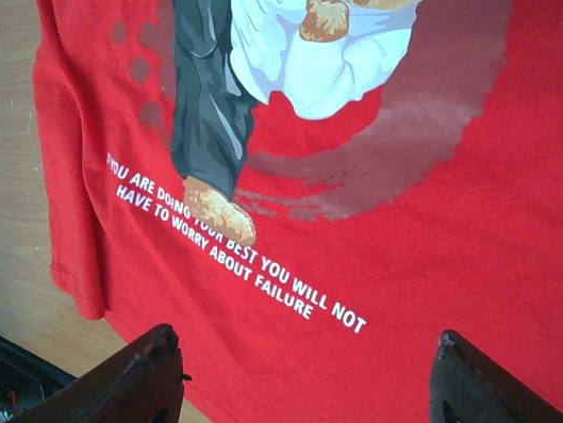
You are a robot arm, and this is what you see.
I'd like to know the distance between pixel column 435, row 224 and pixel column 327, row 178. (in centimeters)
6.0
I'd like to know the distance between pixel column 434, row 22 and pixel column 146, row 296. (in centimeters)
27.4
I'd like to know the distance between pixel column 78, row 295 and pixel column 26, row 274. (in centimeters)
12.6
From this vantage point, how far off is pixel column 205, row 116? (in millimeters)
258
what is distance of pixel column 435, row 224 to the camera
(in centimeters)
19.2
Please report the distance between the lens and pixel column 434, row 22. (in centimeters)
17.3
